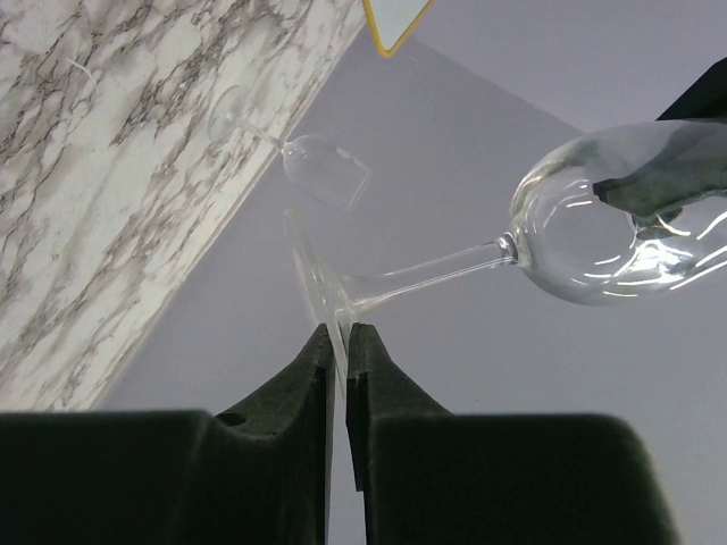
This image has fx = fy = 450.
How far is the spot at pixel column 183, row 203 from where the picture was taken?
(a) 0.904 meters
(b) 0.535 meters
(b) 0.535 meters
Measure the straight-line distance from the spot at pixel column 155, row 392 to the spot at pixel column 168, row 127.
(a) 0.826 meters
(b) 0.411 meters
(b) 0.411 meters
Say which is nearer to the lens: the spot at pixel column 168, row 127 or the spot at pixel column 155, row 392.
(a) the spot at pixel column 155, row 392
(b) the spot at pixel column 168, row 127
(b) the spot at pixel column 168, row 127
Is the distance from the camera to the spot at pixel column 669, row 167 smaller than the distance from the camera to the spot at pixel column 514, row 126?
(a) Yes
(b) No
(a) Yes
